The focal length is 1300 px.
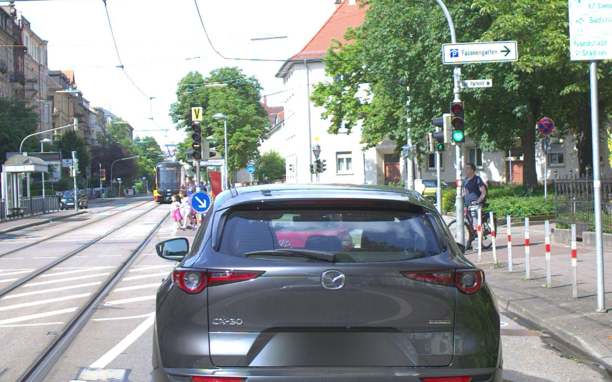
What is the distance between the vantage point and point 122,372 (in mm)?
10675

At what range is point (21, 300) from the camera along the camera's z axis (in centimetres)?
1718

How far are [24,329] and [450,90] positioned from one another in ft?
108

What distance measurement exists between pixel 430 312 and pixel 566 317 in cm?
865

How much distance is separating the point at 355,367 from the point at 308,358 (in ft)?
0.75

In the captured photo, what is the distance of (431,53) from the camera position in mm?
46357

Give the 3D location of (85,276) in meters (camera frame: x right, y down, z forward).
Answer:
(-3.64, 1.41, 21.39)

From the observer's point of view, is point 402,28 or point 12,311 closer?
point 12,311

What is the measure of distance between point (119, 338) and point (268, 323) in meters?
7.08

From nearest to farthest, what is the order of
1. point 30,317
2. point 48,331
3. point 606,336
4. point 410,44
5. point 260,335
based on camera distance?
1. point 260,335
2. point 606,336
3. point 48,331
4. point 30,317
5. point 410,44

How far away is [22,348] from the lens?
12.1 metres

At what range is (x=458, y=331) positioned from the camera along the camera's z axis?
6.11m

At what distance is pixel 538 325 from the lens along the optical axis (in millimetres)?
14811

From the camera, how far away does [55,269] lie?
77.6 feet

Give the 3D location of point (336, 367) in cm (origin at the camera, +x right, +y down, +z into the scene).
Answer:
(15, 84, 621)

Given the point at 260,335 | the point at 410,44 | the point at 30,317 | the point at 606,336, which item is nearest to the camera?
the point at 260,335

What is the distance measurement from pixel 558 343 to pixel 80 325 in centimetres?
515

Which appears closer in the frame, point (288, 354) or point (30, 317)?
point (288, 354)

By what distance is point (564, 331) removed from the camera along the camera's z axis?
13.5 m

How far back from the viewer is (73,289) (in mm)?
18828

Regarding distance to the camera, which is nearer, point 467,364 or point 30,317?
point 467,364

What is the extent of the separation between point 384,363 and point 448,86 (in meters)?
39.1

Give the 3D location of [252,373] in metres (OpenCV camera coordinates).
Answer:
(-0.25, 0.85, 6.10)
